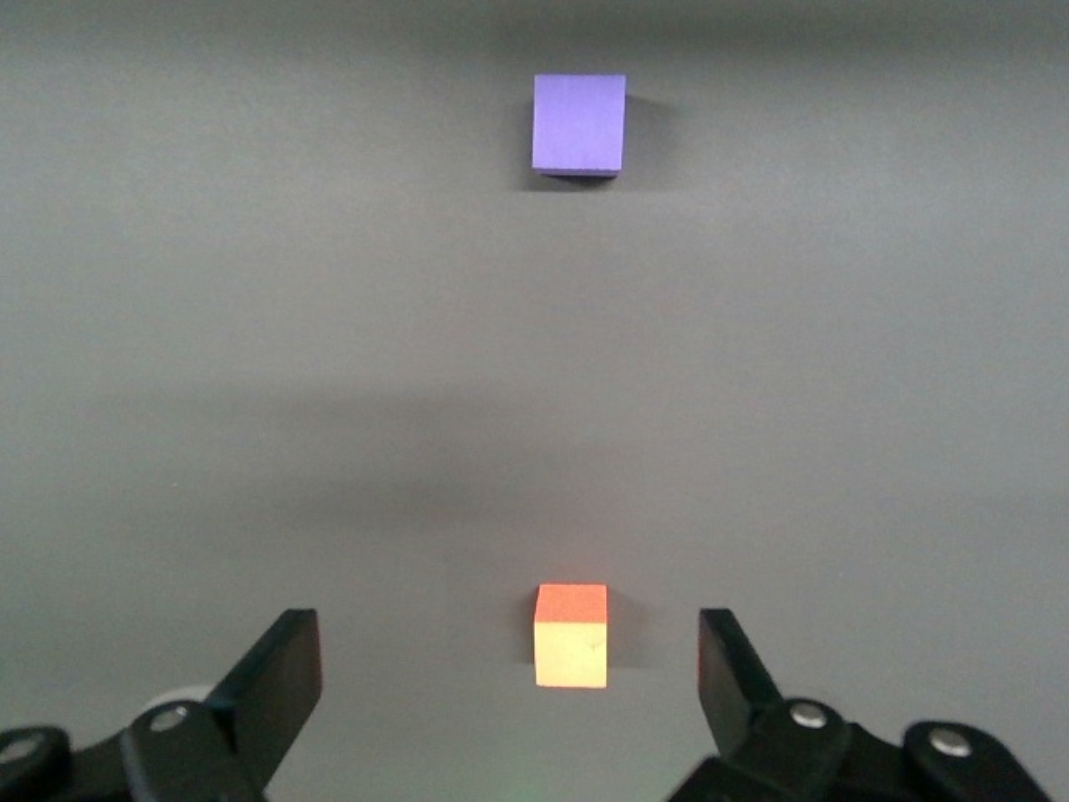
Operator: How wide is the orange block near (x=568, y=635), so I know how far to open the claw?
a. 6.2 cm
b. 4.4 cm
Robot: a. 6.2 cm
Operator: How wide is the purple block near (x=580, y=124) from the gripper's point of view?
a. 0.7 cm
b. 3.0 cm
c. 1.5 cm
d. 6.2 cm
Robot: d. 6.2 cm
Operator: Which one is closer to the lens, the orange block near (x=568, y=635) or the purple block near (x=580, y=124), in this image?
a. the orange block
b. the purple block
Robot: b. the purple block
